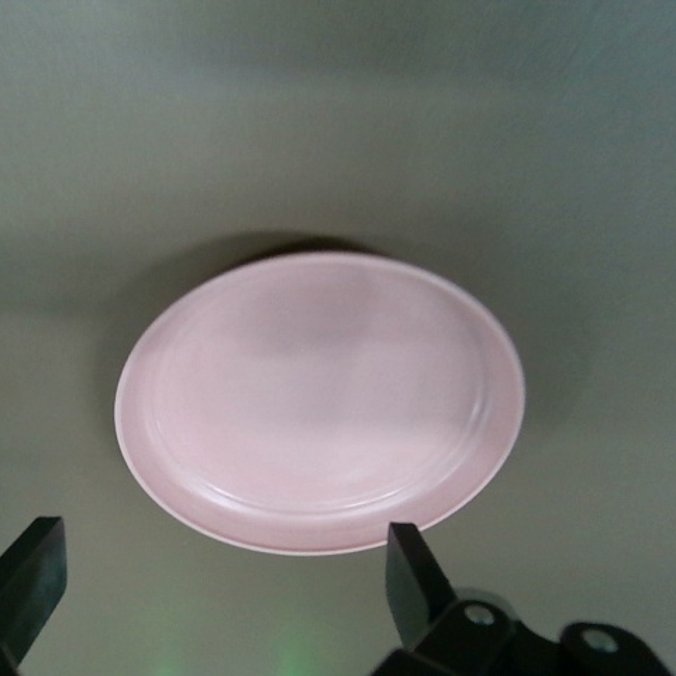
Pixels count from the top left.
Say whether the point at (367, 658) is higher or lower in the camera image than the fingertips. In the camera image, the point at (367, 658) appears lower than the fingertips.
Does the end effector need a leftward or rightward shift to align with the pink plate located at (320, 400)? In the photo, the pink plate located at (320, 400) is found to the right of the gripper.
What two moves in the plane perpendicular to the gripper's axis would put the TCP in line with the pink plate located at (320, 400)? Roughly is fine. To line the gripper up with the pink plate located at (320, 400) in its own frame, it should move 4 cm to the right and 2 cm up.
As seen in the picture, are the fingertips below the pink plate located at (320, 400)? Yes.
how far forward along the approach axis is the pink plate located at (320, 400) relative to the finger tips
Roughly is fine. The remaining forward travel before the fingers are even with the pink plate located at (320, 400) is 12 cm.
